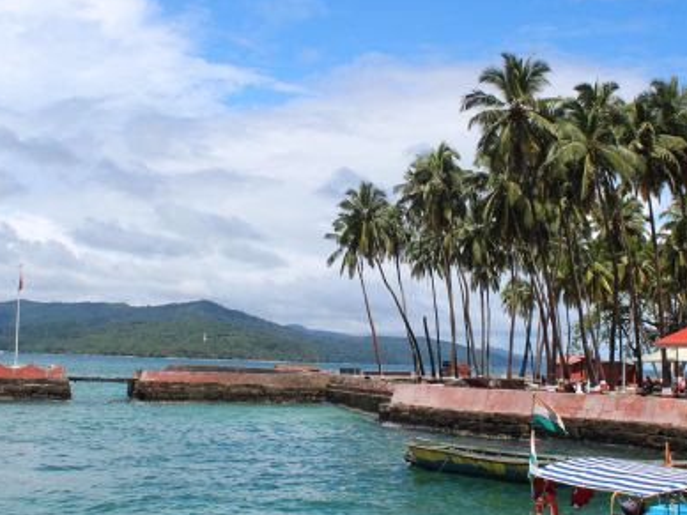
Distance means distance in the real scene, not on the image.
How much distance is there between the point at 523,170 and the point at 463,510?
3294 centimetres

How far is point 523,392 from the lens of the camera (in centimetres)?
5504

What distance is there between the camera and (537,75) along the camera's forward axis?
60.4 m

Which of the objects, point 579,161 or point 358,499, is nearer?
point 358,499

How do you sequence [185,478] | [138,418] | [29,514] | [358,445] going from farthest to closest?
[138,418] > [358,445] > [185,478] > [29,514]

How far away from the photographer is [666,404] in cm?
4556

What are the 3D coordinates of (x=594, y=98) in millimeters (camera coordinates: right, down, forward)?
(16005, -10172, 61501)

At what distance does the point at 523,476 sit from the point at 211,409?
44.5 metres

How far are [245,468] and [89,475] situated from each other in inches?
275

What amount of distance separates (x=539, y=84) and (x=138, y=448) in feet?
106

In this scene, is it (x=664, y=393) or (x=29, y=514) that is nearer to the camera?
(x=29, y=514)

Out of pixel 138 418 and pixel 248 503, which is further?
pixel 138 418

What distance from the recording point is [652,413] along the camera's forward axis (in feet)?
151

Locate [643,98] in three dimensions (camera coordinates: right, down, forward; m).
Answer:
(18.95, -10.05, 60.67)

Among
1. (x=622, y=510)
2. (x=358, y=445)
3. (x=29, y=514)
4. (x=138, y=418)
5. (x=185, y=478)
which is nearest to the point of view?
(x=622, y=510)

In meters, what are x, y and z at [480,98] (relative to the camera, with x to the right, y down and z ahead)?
(8.66, -10.04, 60.95)

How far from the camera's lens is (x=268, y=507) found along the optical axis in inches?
1313

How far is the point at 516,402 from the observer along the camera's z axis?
177 ft

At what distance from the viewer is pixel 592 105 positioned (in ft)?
200

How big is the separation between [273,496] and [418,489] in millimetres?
5425

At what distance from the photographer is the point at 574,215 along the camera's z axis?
215 ft

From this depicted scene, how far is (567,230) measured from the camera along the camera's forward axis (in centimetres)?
6463

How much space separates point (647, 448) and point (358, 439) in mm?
16617
